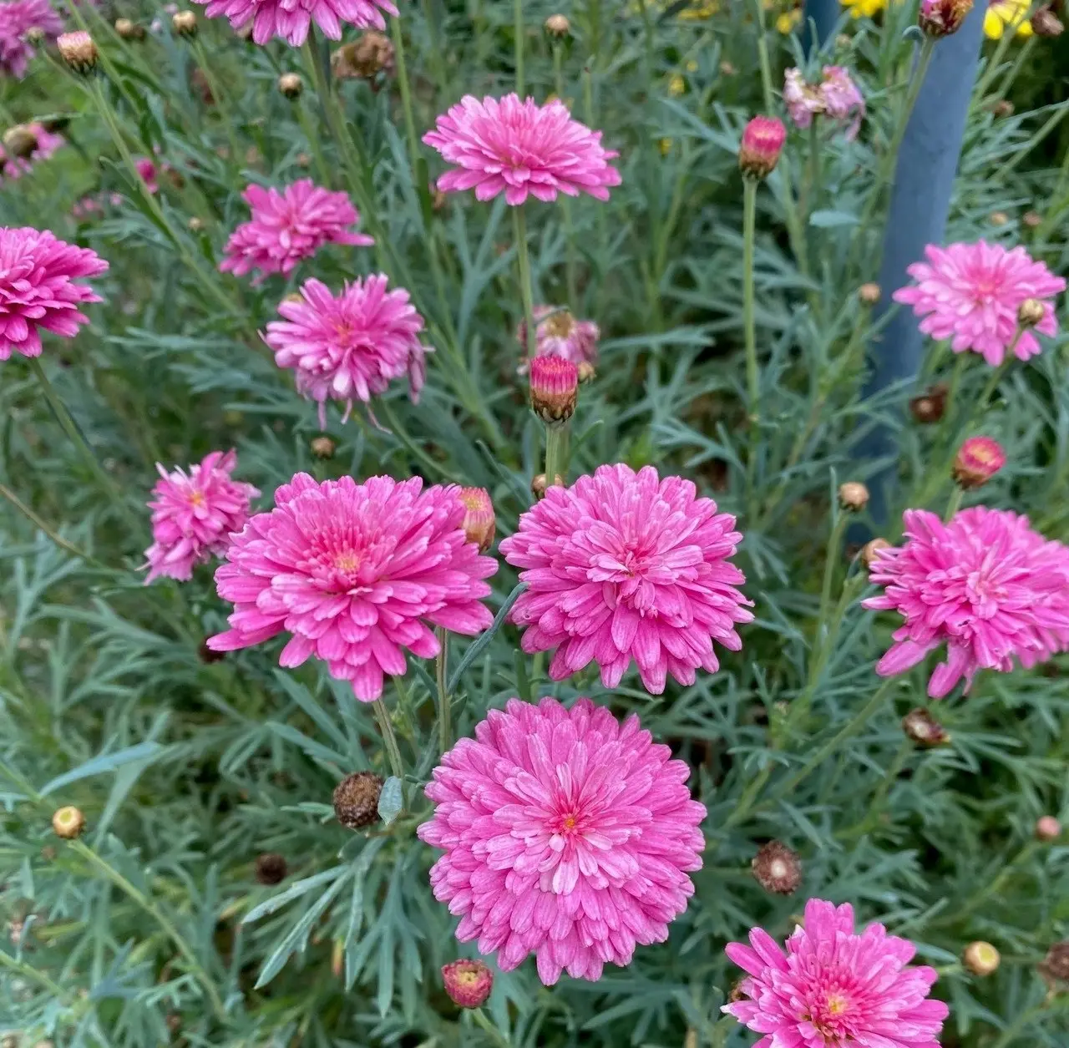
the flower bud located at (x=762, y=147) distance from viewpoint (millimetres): 283
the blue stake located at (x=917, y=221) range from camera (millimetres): 340
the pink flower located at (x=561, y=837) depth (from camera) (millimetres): 229
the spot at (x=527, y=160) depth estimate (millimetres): 287
